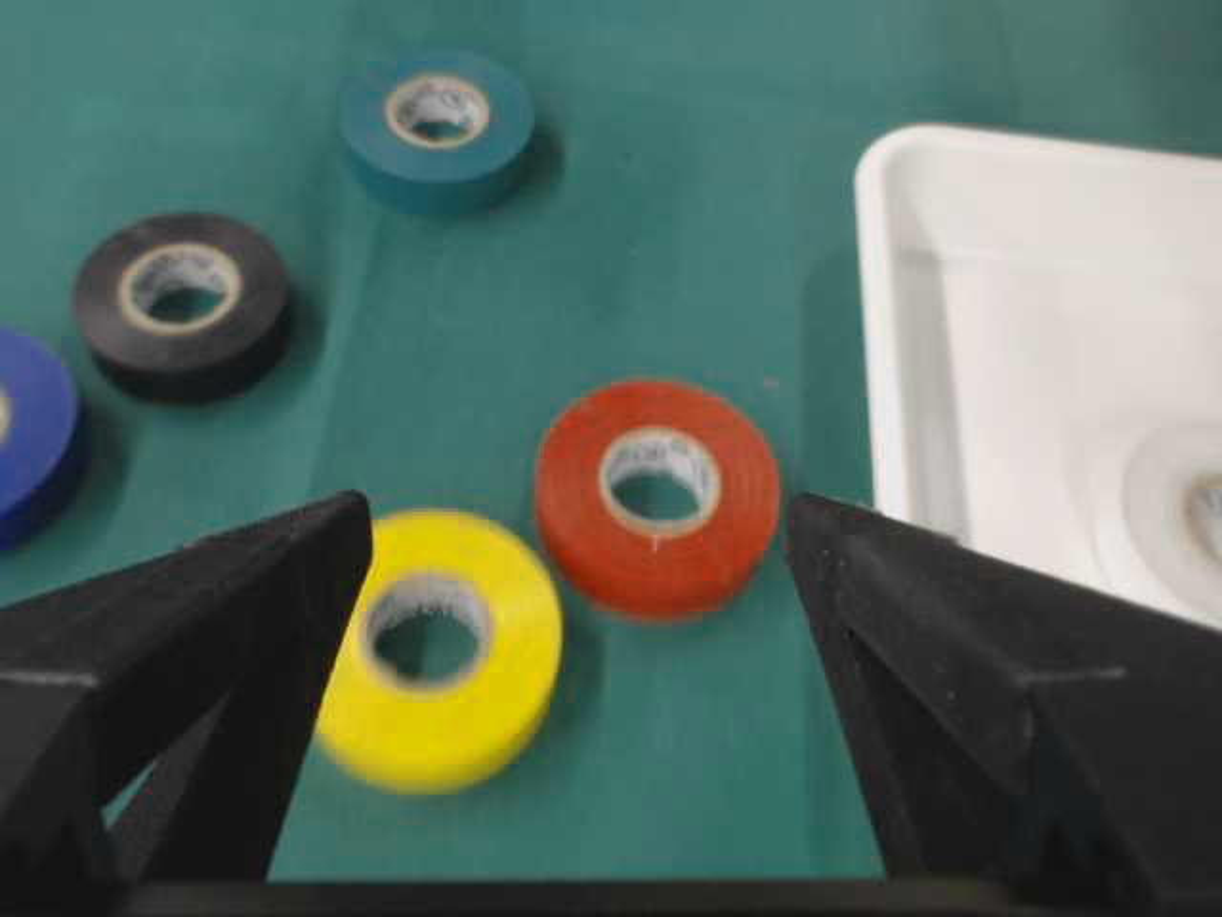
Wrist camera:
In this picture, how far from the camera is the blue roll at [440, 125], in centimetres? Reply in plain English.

The z-distance from the camera to the blue roll at [440, 125] is 45.6cm.

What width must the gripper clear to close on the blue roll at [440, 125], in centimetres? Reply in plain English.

The blue roll at [440, 125] is roughly 6.5cm across.

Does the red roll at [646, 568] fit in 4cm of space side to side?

No

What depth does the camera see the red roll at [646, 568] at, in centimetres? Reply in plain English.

Looking through the camera, the red roll at [646, 568] is about 34.5cm away.

